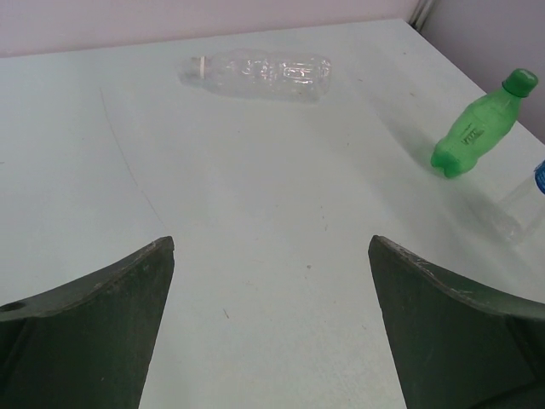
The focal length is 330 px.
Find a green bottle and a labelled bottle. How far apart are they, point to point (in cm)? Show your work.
Green bottle: pixel (489, 118), depth ≈ 41.3 cm
Labelled bottle: pixel (237, 72), depth ≈ 50.2 cm
Offset in the image plane ≈ 33.9 cm
Depth offset = 50.2 - 41.3 = 8.9 cm
Total distance = √(offset in the image plane² + depth offset²) = √(33.9² + 8.9²) = 35.0 cm
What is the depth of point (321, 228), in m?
0.408
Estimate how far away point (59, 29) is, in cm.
48.7
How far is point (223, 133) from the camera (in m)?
0.467
